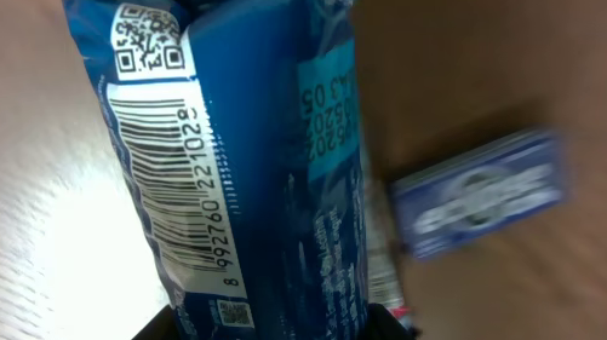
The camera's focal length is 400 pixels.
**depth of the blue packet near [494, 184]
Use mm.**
Depth: 180 mm.

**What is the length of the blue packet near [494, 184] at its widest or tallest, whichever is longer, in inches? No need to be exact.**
Approximately 3 in.

